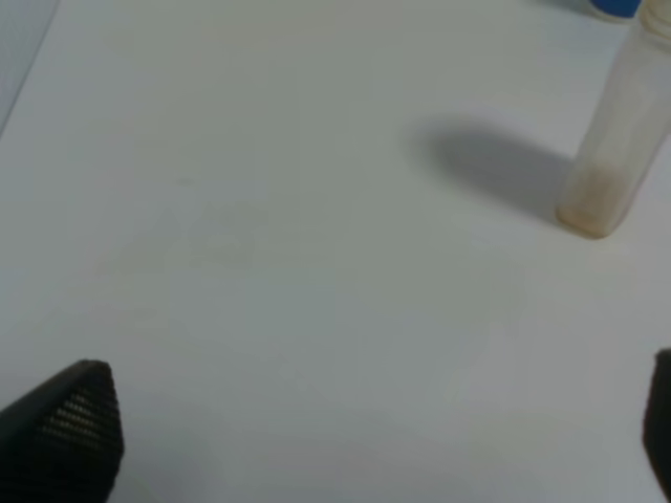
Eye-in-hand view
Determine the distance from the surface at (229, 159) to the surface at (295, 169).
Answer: 4.7 cm
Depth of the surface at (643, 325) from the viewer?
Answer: 34.8 cm
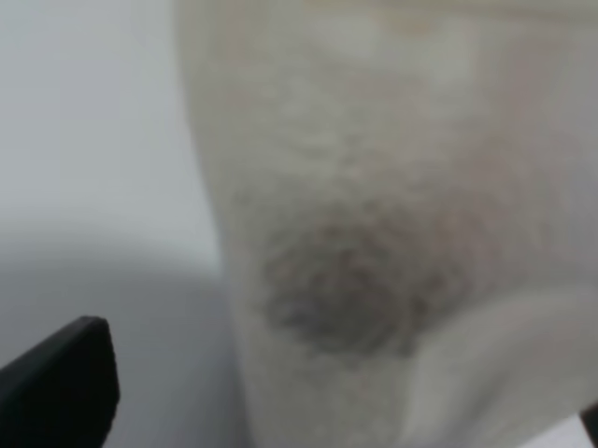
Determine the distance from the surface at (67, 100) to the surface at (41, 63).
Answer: 1.7 cm
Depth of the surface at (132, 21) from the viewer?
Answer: 20.8 cm
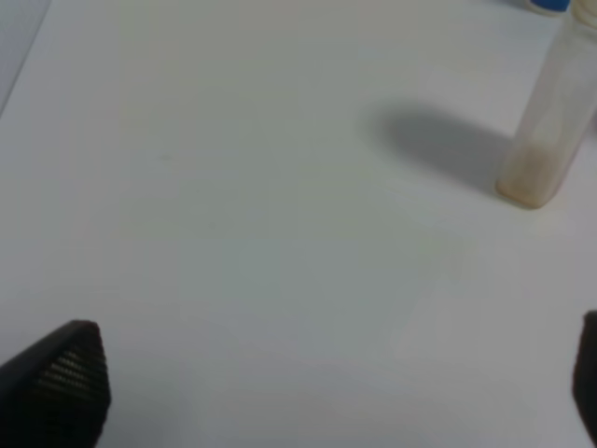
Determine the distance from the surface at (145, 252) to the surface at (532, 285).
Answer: 24.3 cm
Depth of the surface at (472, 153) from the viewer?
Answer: 42.1 cm
